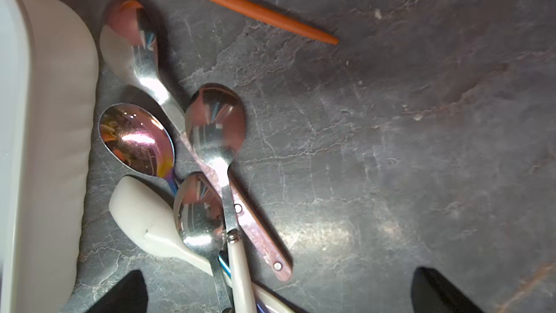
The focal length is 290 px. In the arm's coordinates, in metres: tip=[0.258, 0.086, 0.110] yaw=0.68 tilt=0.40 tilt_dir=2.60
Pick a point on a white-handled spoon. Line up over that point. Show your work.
White-handled spoon: at (142, 213)
Where the gripper would land: (303, 189)
Error right in the image ≈ -0.115 m
Error up in the image ≈ -0.020 m
Image right, in the arm's axes = (cos(yaw), sin(yaw)) = (cos(0.68), sin(0.68)) = (0.778, 0.629)
Image up, in the arm's axes = (-sin(yaw), cos(yaw)) = (-0.629, 0.778)
Move = error right × image right + error up × image up = -0.115 × (0.778, 0.629) + (-0.020) × (-0.629, 0.778) = (-0.077, -0.088) m
New position = tip + move = (0.258, 0.086) + (-0.077, -0.088) = (0.181, -0.002) m
Length of the move = √((-0.077)² + (-0.088)²) = 0.117 m
Already lined up (within 0.02 m)? 0.117 ≥ 0.02, so no
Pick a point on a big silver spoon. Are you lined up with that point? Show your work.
Big silver spoon: at (214, 116)
Where the gripper would land: (303, 189)
Error right in the image ≈ -0.060 m
Error up in the image ≈ 0.046 m
Image right, in the arm's axes = (cos(yaw), sin(yaw)) = (cos(0.68), sin(0.68)) = (0.778, 0.629)
Image up, in the arm's axes = (-sin(yaw), cos(yaw)) = (-0.629, 0.778)
Move = error right × image right + error up × image up = -0.060 × (0.778, 0.629) + 0.046 × (-0.629, 0.778) = (-0.076, -0.002) m
New position = tip + move = (0.258, 0.086) + (-0.076, -0.002) = (0.182, 0.084) m
Length of the move = √((-0.076)² + (-0.002)²) = 0.076 m
Lined up (within 0.02 m)? 0.076 ≥ 0.02, so no
